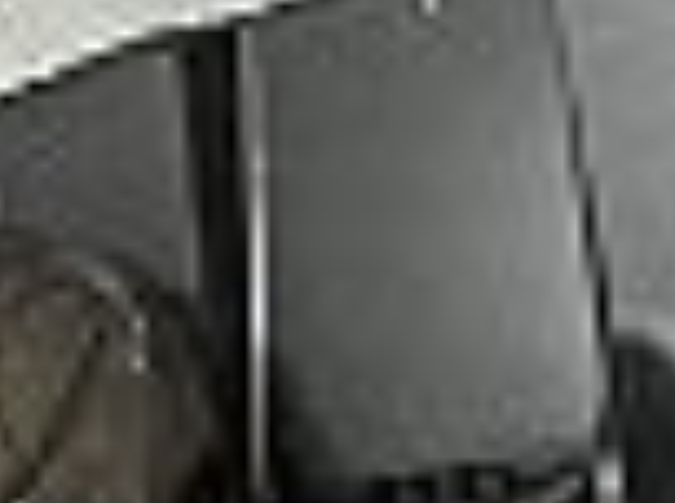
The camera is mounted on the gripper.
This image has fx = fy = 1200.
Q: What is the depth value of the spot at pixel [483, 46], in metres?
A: 0.537 metres.
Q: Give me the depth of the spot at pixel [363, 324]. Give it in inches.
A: 21.5 inches.
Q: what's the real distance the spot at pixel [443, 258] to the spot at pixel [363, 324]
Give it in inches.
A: 1.9 inches.
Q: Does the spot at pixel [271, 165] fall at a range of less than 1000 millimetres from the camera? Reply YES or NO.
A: YES.
